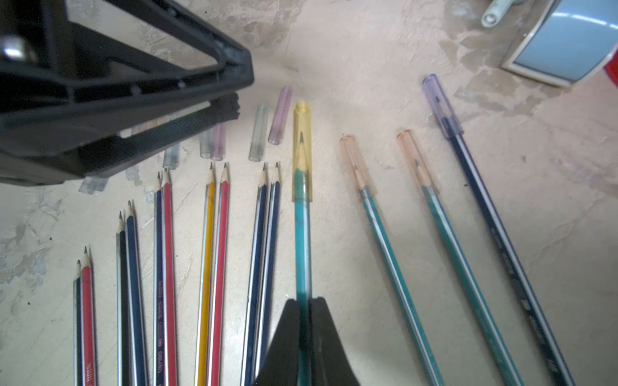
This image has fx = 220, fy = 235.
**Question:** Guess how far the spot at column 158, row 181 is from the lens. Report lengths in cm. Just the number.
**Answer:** 19.8

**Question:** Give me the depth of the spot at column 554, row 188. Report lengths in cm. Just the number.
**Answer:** 13.4

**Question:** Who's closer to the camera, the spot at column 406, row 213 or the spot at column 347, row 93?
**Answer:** spot at column 406, row 213

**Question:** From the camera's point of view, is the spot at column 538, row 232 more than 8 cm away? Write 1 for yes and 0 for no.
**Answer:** 1

